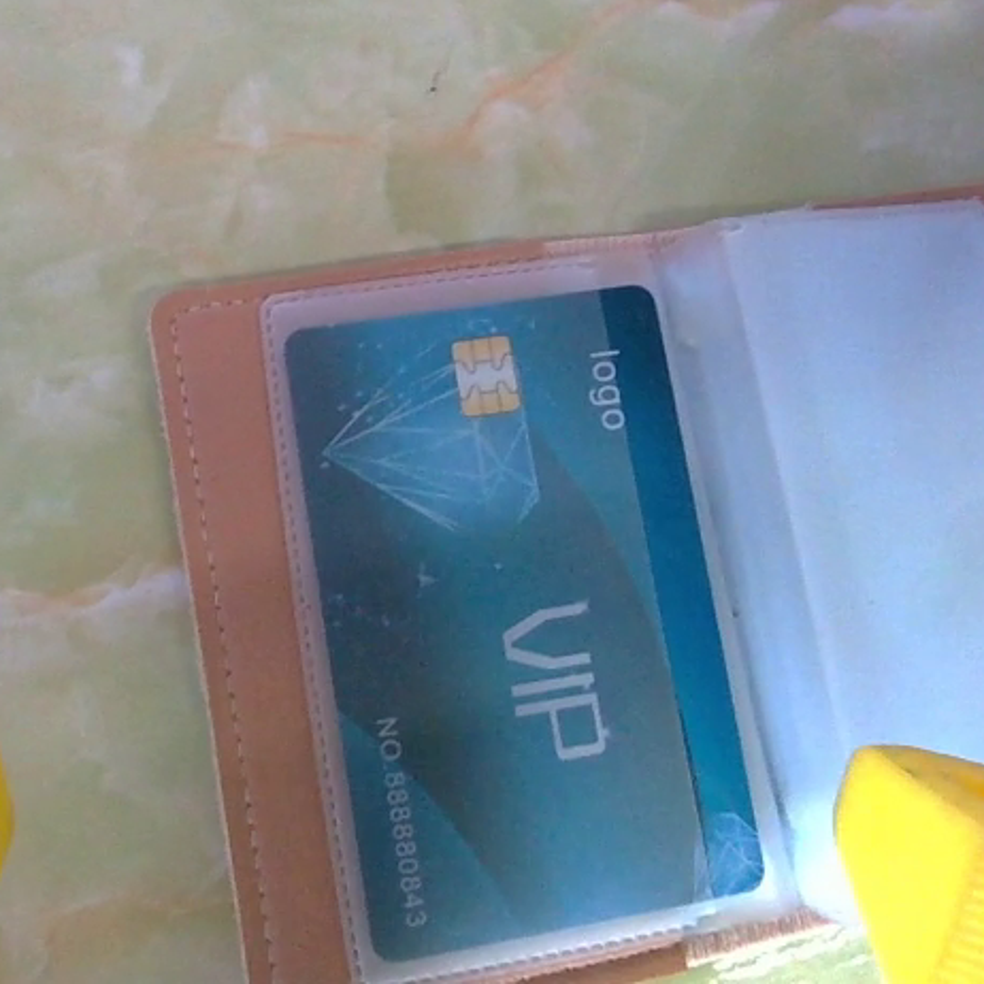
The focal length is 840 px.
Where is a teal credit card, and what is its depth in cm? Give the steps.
Position in the image: (546, 772)
Edge pixels: (454, 312), (567, 928)
Apparent size = √((567 - 454)² + (928 - 312)²) = 626 px
Actual size ≈ 8.7 cm
Distance from the camera = focal length × actual size / apparent size = 840 × 8.7 / 626 = 11.7 cm
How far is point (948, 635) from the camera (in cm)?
12.2
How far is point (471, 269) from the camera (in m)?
0.126
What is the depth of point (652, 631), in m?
0.118
